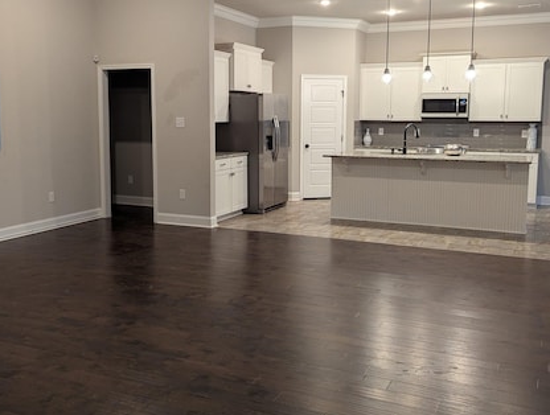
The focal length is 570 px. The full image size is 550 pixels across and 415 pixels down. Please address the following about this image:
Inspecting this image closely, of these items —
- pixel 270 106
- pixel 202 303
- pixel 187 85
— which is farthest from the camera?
pixel 270 106

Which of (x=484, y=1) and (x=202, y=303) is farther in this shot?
(x=484, y=1)

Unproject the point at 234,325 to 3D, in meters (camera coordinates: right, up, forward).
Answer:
(-0.26, -0.75, 3.65)

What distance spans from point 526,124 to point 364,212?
11.7 ft

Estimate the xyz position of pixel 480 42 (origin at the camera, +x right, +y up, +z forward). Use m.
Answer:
(3.27, 2.62, 9.03)

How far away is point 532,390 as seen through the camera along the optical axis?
2.79m

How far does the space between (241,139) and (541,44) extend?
15.9 ft

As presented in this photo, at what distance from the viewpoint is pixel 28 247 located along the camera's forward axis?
19.1 ft

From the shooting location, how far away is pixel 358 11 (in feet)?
27.9

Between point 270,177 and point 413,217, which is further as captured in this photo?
point 270,177

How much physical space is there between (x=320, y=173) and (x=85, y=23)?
430 centimetres

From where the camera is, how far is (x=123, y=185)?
29.1 feet

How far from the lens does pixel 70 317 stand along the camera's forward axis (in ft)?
12.4

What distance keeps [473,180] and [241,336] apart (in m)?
4.06

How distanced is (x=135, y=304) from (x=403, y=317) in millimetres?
1856

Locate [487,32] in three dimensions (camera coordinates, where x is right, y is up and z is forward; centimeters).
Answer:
(336, 277, 896)

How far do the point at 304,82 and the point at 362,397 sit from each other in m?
7.13

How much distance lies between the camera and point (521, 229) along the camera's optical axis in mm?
6376

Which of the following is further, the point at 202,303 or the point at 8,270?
the point at 8,270

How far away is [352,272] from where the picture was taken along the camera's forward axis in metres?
4.87

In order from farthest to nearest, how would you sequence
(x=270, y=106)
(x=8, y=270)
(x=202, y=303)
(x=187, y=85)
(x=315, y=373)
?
(x=270, y=106) → (x=187, y=85) → (x=8, y=270) → (x=202, y=303) → (x=315, y=373)

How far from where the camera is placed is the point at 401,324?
12.1 feet

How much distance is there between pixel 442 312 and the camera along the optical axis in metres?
3.91
